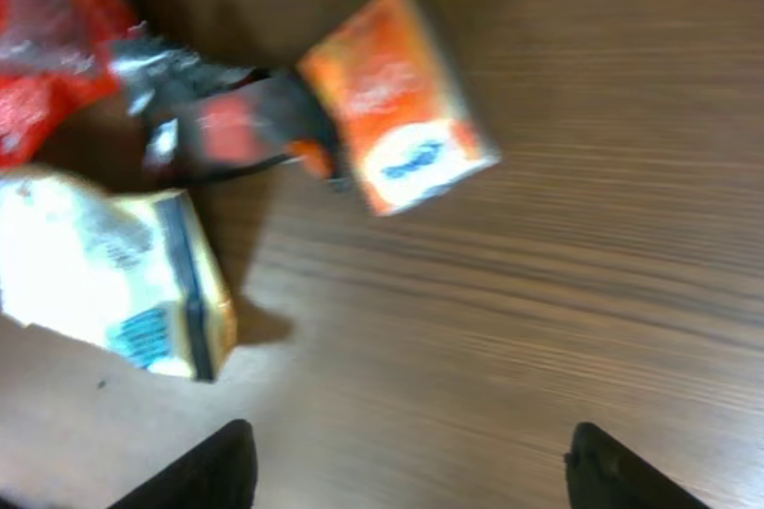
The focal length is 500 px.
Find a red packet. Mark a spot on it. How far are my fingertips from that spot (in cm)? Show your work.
Where the fingertips would meet: pixel (408, 447), depth ≈ 9.5 cm
Red packet: pixel (378, 74), depth ≈ 19.3 cm
Forward = object depth − fingertip depth = 19.3 − 9.5 = 9.8 cm
Right of the fingertips ≈ -1.2 cm
Down from the fingertips ≈ -10.9 cm
Distance = √(forward² + right² + down²) = √(9.8² + (-1.2)² + (-10.9)²) = 14.7 cm
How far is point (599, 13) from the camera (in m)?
0.184
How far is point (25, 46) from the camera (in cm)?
27.1
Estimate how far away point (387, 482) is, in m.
0.293
